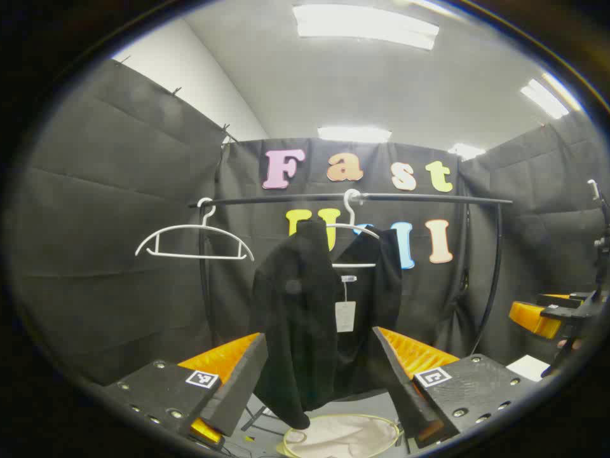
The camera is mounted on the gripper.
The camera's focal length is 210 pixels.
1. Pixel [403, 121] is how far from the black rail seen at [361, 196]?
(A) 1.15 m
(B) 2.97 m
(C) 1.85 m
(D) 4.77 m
(B) 2.97 m
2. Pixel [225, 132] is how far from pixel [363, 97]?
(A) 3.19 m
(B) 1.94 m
(B) 1.94 m
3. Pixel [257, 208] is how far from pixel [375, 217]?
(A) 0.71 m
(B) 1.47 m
(A) 0.71 m
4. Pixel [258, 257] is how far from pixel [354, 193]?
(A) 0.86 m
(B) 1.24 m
(A) 0.86 m
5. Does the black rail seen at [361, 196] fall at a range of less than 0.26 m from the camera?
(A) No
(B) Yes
(A) No
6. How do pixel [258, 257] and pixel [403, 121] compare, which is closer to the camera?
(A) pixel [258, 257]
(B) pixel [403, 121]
(A) pixel [258, 257]
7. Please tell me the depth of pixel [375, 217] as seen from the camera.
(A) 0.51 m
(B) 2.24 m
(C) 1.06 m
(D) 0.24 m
(C) 1.06 m
